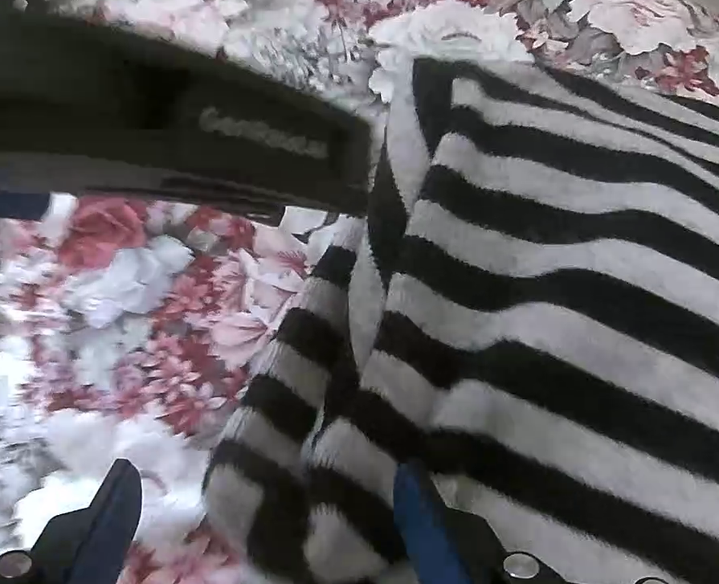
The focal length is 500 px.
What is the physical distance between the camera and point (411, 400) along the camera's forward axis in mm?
167

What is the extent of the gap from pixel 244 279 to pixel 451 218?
0.337ft

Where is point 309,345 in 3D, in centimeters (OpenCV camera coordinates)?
(-2.0, 2.2, 19.9)

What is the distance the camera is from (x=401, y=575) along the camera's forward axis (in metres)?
0.150

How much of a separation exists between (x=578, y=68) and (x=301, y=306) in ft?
0.717

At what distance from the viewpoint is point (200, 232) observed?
24.6 cm

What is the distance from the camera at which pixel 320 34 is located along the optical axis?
0.929 ft

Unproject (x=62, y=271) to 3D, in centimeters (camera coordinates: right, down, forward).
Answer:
(-16.7, -1.4, 24.1)

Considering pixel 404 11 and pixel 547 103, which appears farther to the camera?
pixel 404 11

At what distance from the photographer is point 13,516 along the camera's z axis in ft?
0.565

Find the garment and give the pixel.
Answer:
(610, 309)

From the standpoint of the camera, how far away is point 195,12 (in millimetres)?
319

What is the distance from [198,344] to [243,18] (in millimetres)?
234

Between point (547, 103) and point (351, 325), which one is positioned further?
point (547, 103)

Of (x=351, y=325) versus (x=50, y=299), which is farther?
(x=50, y=299)

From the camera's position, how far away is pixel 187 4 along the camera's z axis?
32.9 centimetres

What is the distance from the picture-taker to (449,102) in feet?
0.752
